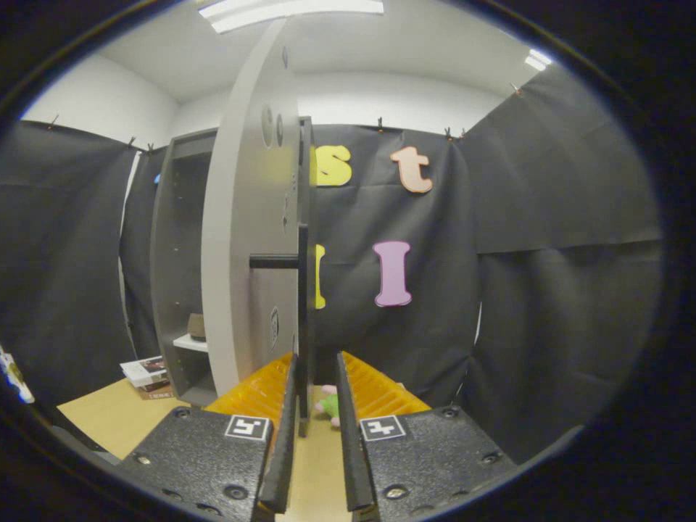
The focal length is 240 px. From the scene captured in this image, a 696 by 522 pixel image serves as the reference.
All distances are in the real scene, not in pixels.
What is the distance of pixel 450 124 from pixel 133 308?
220.5 cm

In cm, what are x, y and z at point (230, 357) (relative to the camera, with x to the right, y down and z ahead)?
(-5.7, 5.5, 9.8)

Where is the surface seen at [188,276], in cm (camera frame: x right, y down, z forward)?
(-46.7, 4.9, 58.8)

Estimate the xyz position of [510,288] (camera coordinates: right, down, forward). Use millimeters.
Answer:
(702, 124, 840)

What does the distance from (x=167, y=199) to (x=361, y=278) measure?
797 millimetres

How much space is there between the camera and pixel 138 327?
2.711ft

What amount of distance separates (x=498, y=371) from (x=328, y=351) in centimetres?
81.5

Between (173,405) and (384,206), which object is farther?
(384,206)

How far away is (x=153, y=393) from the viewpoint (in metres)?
0.49

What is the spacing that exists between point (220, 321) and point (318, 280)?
900mm

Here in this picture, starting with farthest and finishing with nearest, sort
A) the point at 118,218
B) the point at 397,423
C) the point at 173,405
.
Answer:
the point at 118,218, the point at 173,405, the point at 397,423

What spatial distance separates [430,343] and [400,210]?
0.72 metres

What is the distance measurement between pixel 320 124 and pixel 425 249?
0.90 meters

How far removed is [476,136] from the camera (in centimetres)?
91.6

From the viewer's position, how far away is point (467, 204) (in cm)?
105.9

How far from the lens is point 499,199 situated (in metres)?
0.87

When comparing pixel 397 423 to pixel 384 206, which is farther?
pixel 384 206

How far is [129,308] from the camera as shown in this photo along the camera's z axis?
82.5cm

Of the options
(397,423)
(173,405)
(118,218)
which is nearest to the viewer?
(397,423)

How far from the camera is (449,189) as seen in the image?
1.06 metres

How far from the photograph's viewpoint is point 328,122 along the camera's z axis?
3.818 feet

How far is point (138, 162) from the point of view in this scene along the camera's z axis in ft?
2.92
